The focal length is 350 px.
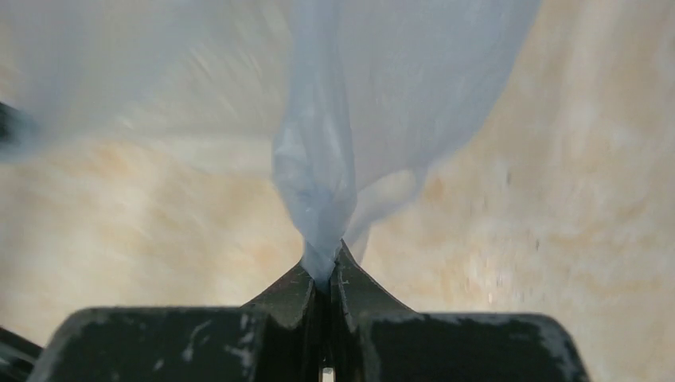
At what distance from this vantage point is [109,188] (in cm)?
34.5

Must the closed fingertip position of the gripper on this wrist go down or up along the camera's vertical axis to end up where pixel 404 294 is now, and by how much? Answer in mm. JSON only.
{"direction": "down", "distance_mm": 64}

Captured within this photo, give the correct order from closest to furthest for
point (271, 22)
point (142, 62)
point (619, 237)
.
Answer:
1. point (619, 237)
2. point (271, 22)
3. point (142, 62)

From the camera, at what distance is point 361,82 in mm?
293

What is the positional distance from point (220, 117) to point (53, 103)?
199 millimetres

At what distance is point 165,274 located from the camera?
0.332 metres

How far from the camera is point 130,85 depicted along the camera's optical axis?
13.72 inches

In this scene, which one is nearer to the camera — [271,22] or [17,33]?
[271,22]

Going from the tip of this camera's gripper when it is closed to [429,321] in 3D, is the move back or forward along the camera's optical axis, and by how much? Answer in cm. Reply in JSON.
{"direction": "back", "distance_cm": 11.6}

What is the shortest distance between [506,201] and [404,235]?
0.084 metres

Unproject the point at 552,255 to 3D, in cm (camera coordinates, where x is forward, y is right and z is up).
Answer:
(26.3, 16.5, -4.8)

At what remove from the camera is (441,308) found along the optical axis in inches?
11.00

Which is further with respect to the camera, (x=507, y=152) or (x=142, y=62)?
(x=142, y=62)

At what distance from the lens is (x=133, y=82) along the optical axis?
0.348m

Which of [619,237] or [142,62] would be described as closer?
[619,237]

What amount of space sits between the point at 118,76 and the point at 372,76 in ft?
0.867

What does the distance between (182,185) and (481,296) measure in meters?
0.283

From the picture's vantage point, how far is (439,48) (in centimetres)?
27.8

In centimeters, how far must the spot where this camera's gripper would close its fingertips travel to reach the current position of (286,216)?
16.3

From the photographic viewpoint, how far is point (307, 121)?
0.302 meters

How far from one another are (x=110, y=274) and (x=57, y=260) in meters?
0.067

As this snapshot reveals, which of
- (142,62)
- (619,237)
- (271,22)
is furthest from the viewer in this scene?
(142,62)

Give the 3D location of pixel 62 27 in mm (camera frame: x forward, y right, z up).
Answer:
(357, -289, 174)

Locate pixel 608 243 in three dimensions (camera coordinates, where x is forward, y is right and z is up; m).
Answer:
(0.255, 0.203, -0.038)

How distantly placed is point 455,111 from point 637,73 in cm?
13.1

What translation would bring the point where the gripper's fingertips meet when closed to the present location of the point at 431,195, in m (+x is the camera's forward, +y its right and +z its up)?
(0.133, 0.080, 0.019)

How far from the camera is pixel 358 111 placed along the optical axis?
294 millimetres
